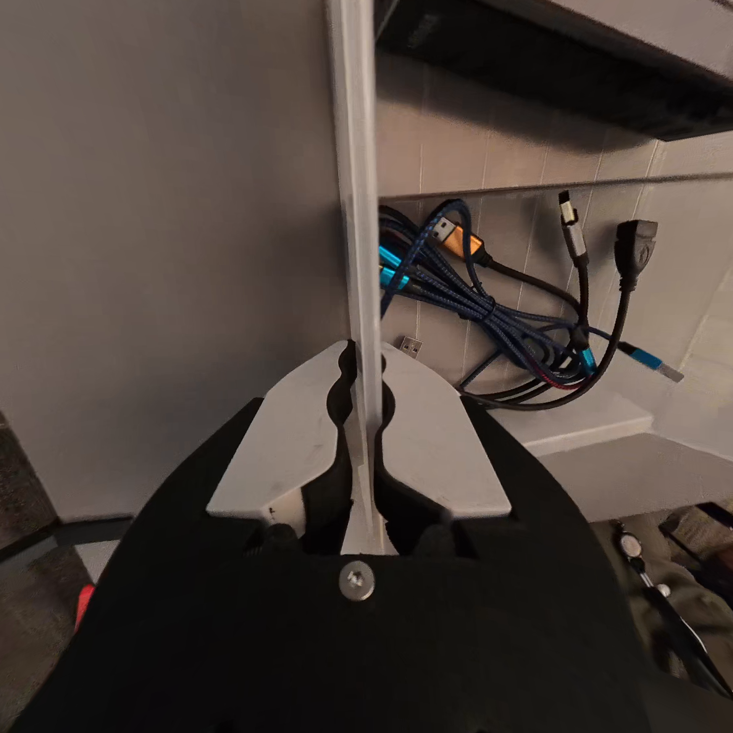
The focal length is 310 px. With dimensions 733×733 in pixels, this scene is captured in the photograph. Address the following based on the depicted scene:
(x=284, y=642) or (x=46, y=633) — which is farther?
(x=46, y=633)

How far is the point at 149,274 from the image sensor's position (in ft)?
0.478

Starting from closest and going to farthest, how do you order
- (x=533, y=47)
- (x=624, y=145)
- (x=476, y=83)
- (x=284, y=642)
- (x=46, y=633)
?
(x=284, y=642), (x=533, y=47), (x=476, y=83), (x=624, y=145), (x=46, y=633)

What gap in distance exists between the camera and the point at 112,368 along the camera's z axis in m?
0.162

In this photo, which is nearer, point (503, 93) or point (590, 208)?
point (503, 93)

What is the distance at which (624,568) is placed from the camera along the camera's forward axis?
1.318 ft

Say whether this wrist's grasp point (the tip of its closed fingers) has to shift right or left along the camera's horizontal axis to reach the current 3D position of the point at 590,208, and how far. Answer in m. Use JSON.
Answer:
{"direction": "right", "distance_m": 0.134}

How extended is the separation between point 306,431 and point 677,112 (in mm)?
210

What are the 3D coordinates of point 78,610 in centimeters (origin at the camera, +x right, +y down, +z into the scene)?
(-116.9, 98.9, 124.6)

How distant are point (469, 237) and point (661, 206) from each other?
0.133 meters

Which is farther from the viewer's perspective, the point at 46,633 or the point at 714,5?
the point at 46,633

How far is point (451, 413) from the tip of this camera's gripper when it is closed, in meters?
0.065

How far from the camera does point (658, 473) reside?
33.6 centimetres

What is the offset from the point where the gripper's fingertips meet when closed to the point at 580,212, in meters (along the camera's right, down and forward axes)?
(0.129, -0.083, 0.040)

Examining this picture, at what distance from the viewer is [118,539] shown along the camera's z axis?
21.1 centimetres

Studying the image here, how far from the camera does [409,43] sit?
0.119 meters

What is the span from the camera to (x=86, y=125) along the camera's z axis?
119 millimetres

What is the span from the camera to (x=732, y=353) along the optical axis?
26.3cm

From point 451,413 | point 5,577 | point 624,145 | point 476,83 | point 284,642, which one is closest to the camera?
point 284,642

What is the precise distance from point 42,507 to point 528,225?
151.7 centimetres

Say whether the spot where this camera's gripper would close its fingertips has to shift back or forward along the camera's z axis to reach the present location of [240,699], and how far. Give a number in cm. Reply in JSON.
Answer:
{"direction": "back", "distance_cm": 10.5}

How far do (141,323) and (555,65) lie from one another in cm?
21.1

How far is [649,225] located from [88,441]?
1.140ft

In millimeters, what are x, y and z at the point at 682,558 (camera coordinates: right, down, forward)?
(2305, 1402, 2244)

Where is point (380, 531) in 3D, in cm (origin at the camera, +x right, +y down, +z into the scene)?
(0.6, 6.9, 12.7)

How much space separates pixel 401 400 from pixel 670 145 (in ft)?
0.732

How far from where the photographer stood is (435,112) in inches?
5.57
